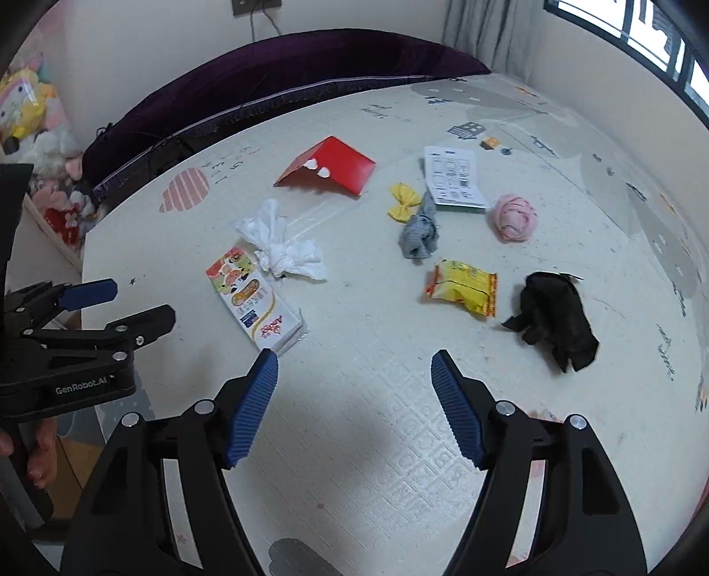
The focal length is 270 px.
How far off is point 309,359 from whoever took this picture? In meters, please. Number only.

0.267

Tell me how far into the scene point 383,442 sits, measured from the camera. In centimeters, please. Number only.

22.3

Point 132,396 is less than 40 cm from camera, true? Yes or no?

yes

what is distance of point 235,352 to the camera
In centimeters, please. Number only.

26.9

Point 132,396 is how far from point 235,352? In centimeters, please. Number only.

16.3

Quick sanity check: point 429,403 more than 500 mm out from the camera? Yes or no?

no

